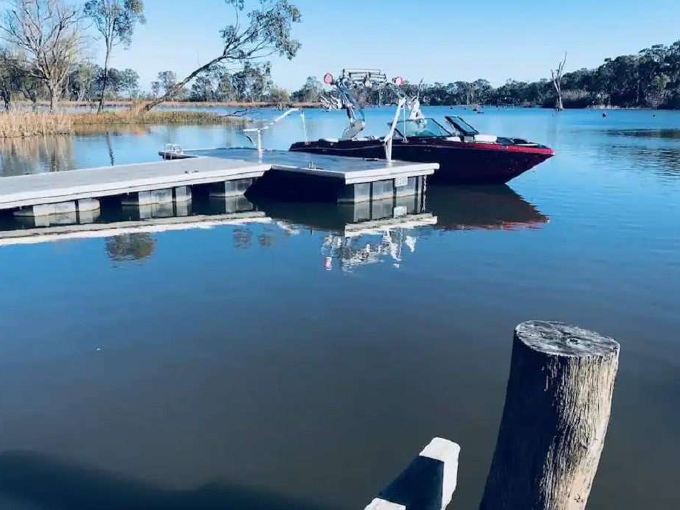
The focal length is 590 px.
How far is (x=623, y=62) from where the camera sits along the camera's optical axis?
7246 cm

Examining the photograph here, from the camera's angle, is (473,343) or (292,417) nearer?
(292,417)

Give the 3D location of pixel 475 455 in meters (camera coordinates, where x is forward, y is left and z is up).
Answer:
(3.70, -0.85, -1.26)

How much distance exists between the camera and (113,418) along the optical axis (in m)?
4.10

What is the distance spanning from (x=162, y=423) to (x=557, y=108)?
3111 inches

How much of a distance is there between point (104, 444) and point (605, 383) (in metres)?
3.10

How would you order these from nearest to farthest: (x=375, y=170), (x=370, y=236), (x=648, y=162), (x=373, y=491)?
(x=373, y=491) → (x=370, y=236) → (x=375, y=170) → (x=648, y=162)

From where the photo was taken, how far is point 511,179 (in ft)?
47.3

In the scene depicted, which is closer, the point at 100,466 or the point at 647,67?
the point at 100,466

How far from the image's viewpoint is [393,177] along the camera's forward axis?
12.2 meters

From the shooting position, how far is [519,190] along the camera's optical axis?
47.7 feet

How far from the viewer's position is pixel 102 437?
12.7 ft

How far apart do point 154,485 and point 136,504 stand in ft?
0.55

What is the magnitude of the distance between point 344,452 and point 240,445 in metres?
0.67

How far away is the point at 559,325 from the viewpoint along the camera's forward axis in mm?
2277

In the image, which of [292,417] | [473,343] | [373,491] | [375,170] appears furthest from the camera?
[375,170]

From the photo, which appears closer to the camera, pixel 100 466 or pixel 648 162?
pixel 100 466

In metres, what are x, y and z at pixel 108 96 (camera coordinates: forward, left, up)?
(71.37, 27.85, 19.07)

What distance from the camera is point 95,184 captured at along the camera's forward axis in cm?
1078

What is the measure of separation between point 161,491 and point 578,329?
2474mm

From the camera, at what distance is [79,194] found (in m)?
10.5

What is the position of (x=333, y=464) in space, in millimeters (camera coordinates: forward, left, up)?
(3601, 38, -1280)

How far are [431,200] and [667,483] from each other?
1020 cm
